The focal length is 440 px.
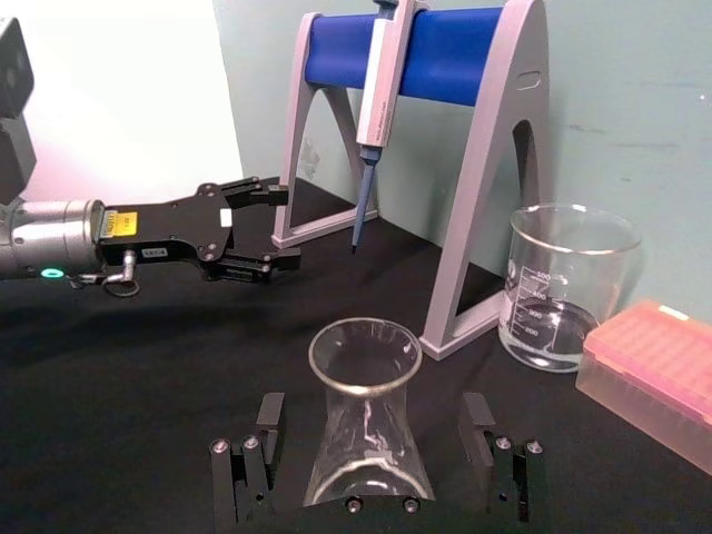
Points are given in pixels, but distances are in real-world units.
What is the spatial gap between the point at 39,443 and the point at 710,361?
0.479m

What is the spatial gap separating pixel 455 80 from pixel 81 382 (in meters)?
0.398

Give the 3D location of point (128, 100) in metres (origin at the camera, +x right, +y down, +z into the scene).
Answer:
(-0.467, -0.347, 0.903)

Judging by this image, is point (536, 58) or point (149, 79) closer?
point (536, 58)

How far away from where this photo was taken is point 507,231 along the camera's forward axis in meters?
0.476

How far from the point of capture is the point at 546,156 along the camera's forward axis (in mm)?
364

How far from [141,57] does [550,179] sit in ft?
2.819

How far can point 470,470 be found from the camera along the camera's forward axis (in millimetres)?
289

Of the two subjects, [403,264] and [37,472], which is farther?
[403,264]

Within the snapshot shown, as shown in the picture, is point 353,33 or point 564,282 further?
point 353,33

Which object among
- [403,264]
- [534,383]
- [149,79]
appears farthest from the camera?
[149,79]

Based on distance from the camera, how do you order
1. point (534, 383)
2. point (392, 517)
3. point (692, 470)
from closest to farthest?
1. point (392, 517)
2. point (692, 470)
3. point (534, 383)

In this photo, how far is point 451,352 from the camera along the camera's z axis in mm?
386

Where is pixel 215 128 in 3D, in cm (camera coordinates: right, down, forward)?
(-32.4, -32.6, 102.5)

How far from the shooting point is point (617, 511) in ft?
0.853

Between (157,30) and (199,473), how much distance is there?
0.904m

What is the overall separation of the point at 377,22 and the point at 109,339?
1.241 feet

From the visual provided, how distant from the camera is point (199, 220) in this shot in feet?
1.127

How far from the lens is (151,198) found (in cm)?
101.1

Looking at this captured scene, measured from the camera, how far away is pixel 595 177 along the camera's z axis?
1.236 feet

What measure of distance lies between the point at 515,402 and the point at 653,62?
271 mm

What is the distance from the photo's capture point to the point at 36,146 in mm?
849

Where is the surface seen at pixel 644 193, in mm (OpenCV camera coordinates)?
(234, -60, 348)
